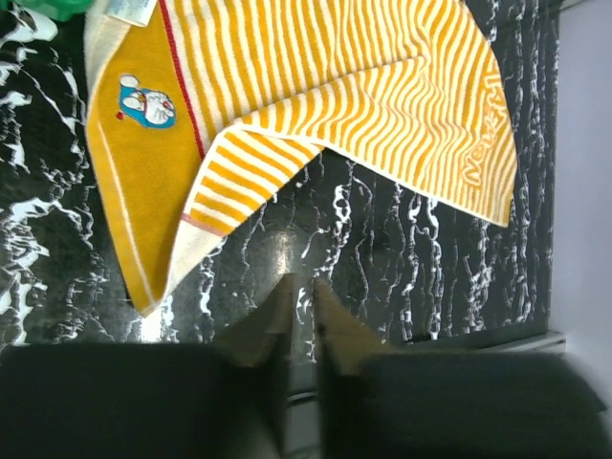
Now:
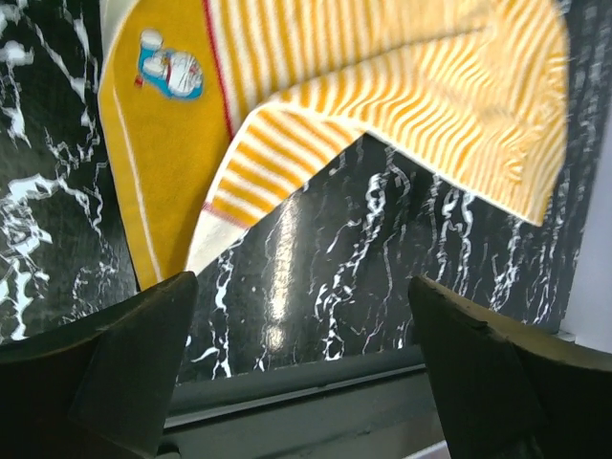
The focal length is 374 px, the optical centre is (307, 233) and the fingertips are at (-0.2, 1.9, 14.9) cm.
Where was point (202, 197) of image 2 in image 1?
[180, 210]
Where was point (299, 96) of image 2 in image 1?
[259, 119]
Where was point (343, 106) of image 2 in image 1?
[300, 126]
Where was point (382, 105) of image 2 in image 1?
[335, 123]
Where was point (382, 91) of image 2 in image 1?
[334, 111]
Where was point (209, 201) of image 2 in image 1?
[187, 212]
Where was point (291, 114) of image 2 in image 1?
[254, 134]
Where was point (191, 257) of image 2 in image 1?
[174, 262]
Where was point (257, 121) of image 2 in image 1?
[225, 142]
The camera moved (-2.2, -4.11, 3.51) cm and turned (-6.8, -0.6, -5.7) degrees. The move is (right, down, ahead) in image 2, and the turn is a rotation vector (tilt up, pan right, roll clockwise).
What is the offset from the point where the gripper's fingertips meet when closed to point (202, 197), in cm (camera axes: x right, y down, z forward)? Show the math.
Same point in image 1: (180, 210)
Lens distortion: small
Corrected for the turn = (180, 210) rotated by (6.8, 0.6, 5.7) degrees = (187, 153)
Parallax in y = 153 - 197 = -44 px
Pixels from centre = 153 - 233 = -80 px
Depth = (focal length · move down - pixels from centre · move ahead) / parallax = (374 · (-4.11) - (-80) · 3.51) / (-44) = (-1537.14 - (-280.8)) / (-44) = -1256.34 / (-44) = 28.6 cm
Right of the camera = (x - centre x) · depth / focal length = (202 - 307) · 28.6 / 374 = -8.0 cm
Down from the camera = (y - centre y) · depth / focal length = (197 - 233) · 28.6 / 374 = -2.8 cm
Offset = (right, down, depth) - fingertips = (-8.0, -2.8, 28.6) - (-0.2, 1.9, 14.9) = (-7.8, -4.7, 13.7) cm
Between the fingers? no
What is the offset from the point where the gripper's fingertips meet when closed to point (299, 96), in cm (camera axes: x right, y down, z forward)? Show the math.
Same point in image 1: (259, 119)
Lens distortion: small
Corrected for the turn = (259, 119) rotated by (6.8, 0.6, 5.7) degrees = (275, 64)
Parallax in y = 64 - 96 = -32 px
Pixels from centre = 64 - 233 = -169 px
Depth = (focal length · move down - pixels from centre · move ahead) / parallax = (374 · (-4.11) - (-169) · 3.51) / (-32) = (-1537.14 - (-593.19)) / (-32) = -943.95 / (-32) = 29.5 cm
Right of the camera = (x - centre x) · depth / focal length = (299 - 307) · 29.5 / 374 = -0.6 cm
Down from the camera = (y - centre y) · depth / focal length = (96 - 233) · 29.5 / 374 = -10.8 cm
Offset = (right, down, depth) - fingertips = (-0.6, -10.8, 29.5) - (-0.2, 1.9, 14.9) = (-0.4, -12.7, 14.6) cm
Between the fingers? no
